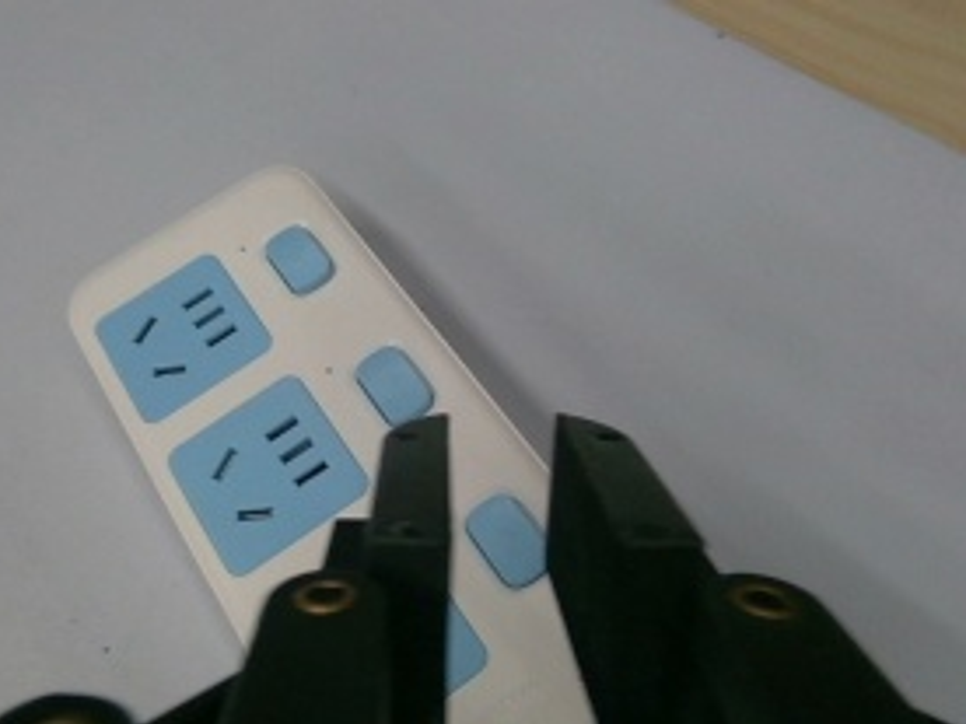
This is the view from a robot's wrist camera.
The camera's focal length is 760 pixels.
Query: For a vector drawn from the small blue button near x=502, y=529 to the white power strip in image coordinates, does its horizontal component point right or left?
[A] right [B] left
Result: [B]
Query: The arm nudges the small blue button near x=502, y=529 directly toward the white power strip. In which image direction does the small blue button near x=502, y=529 move, left or right?
[A] right [B] left
Result: [B]
Query: Rotate this image 180 degrees: would the small blue button near x=502, y=529 then appear higher than the white power strip?
[A] no [B] yes
Result: [B]
